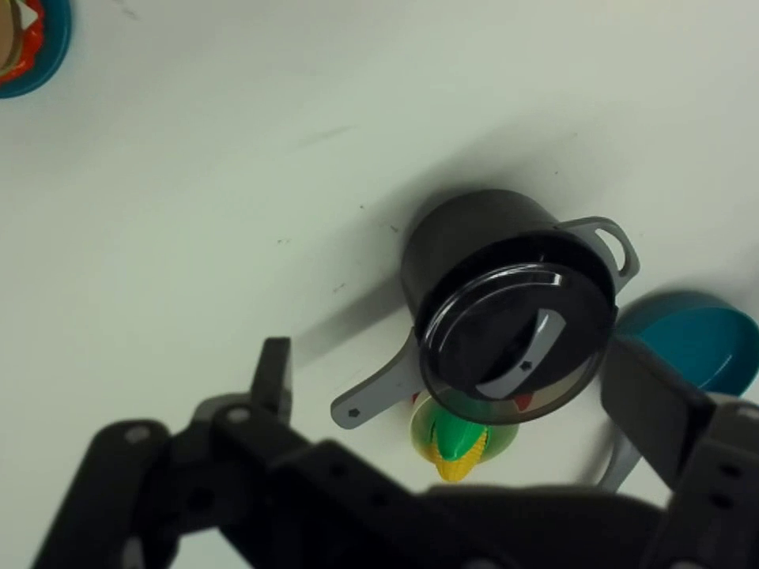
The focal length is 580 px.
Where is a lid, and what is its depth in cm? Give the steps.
Position in the image: (516, 333)
Edges: (440, 402), (593, 281)
Size in pixels = sqrt((593 - 440)^2 + (402 - 281)^2) = 195 px
Real size ≈ 11.4 cm
Depth = focal length * real size / size in pixels = 580 * 11.4 / 195 = 33.9 cm
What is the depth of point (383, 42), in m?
0.336
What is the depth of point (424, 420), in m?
0.420
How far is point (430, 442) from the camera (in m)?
0.425
